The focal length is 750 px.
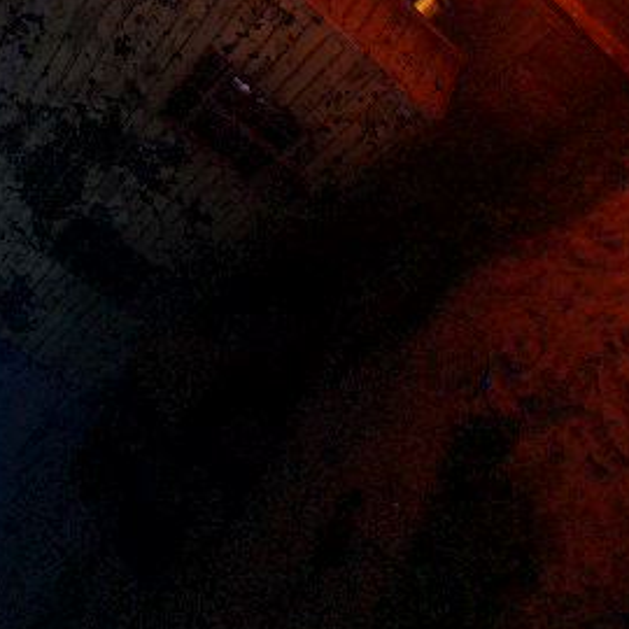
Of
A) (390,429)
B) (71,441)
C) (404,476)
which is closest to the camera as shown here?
(404,476)

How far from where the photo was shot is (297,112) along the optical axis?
8.45 metres

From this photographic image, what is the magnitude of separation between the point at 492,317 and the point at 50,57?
6278 millimetres

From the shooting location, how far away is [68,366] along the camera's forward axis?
1484 centimetres

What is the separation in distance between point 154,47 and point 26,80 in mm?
2077

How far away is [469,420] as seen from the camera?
5.65 m

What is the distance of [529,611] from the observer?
4114mm

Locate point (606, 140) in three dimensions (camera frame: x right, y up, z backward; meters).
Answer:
(2.70, 1.59, -6.39)

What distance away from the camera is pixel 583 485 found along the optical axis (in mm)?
4310

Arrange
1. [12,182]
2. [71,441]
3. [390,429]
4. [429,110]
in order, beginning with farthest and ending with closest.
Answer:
[71,441] > [12,182] > [429,110] > [390,429]

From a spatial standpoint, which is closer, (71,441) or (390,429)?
(390,429)

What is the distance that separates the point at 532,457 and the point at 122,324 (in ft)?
31.0

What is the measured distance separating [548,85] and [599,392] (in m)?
3.69

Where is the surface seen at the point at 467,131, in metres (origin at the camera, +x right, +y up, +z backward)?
(1.67, 1.99, -7.76)

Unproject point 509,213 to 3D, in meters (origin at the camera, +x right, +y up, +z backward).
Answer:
(1.97, 1.02, -7.24)

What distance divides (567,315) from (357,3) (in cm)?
439

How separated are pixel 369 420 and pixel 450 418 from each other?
1.35 meters

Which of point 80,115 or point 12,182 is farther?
point 12,182

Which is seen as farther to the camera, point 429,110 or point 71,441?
point 71,441

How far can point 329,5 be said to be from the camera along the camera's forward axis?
24.6 ft

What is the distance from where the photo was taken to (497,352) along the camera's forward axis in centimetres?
601

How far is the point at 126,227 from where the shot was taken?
11.1 metres

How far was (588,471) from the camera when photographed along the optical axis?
14.3 feet
